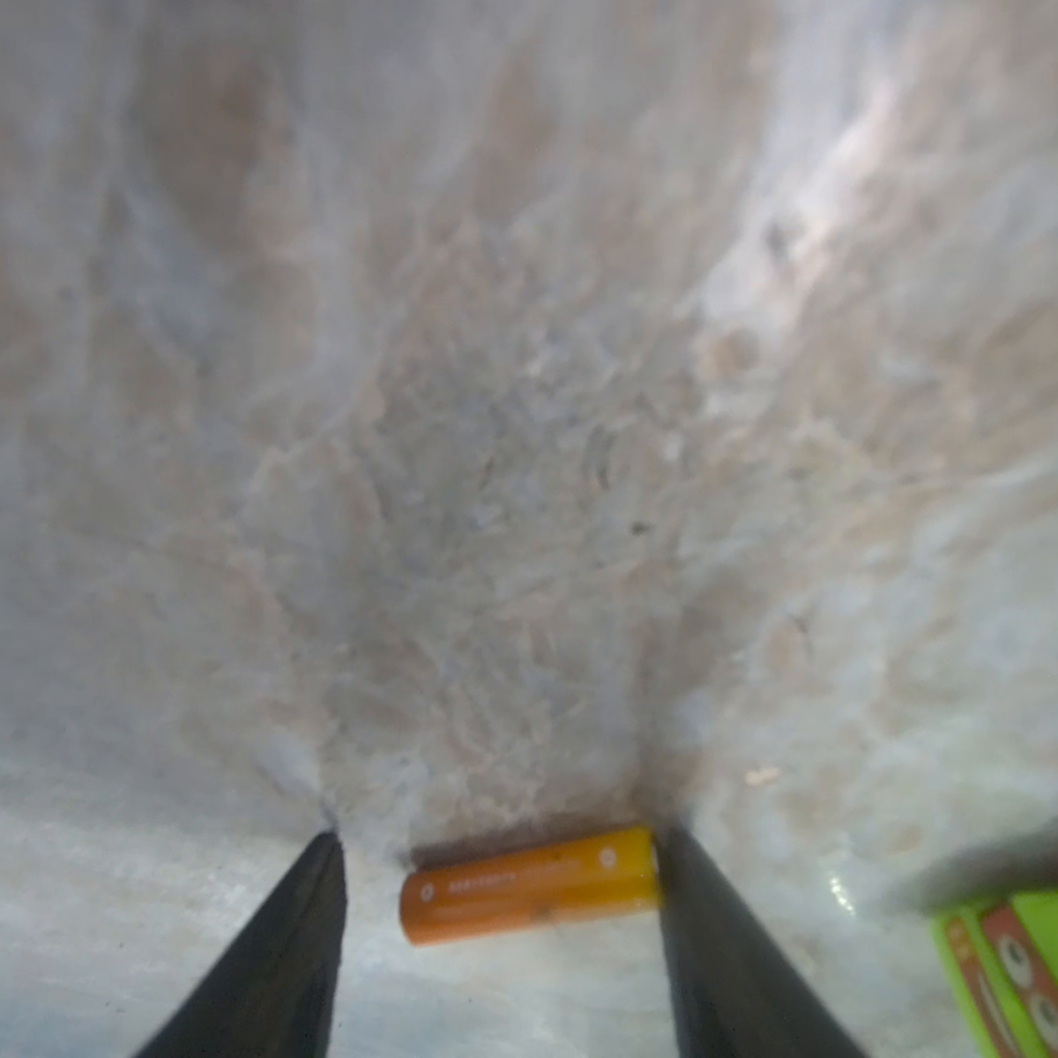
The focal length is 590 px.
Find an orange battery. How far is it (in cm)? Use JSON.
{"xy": [596, 875], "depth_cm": 8.9}
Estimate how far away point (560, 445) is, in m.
0.050
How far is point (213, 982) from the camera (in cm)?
6.2
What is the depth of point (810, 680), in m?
0.068
